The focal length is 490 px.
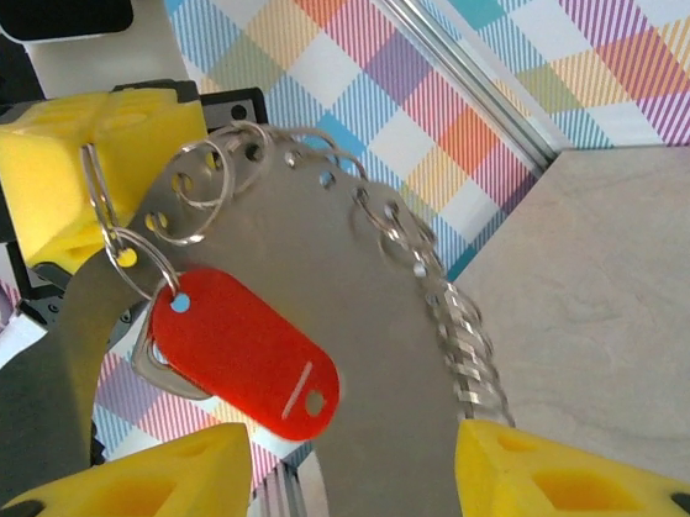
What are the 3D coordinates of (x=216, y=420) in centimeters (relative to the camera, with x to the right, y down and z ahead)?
(-22.3, 28.2, 83.8)

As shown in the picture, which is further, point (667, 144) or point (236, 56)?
point (236, 56)

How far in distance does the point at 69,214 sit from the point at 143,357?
34mm

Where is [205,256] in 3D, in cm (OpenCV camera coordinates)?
(-3.2, -0.1, 11.1)

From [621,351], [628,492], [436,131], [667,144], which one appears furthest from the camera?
[436,131]

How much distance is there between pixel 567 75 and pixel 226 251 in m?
0.683

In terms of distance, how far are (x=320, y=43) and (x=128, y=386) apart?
2.082 ft

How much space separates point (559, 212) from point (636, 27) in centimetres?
26.6

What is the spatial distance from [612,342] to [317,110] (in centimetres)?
53.9

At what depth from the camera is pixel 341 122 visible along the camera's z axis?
31.29 inches

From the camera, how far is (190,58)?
728 mm

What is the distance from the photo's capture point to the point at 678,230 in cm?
52.0

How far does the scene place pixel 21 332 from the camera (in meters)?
0.289

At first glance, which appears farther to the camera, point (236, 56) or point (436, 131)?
point (436, 131)

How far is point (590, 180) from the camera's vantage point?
70.1cm

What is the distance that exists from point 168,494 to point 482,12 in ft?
2.447

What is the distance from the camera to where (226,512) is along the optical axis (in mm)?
78

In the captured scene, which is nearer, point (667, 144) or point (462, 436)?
point (462, 436)

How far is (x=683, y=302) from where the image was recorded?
1.507 ft

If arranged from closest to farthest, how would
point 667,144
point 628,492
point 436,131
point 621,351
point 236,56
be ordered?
point 628,492 → point 621,351 → point 667,144 → point 236,56 → point 436,131

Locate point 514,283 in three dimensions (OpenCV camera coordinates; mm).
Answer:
(239, 35, 686)

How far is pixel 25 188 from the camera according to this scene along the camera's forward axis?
4.24 inches

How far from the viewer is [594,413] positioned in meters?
0.454
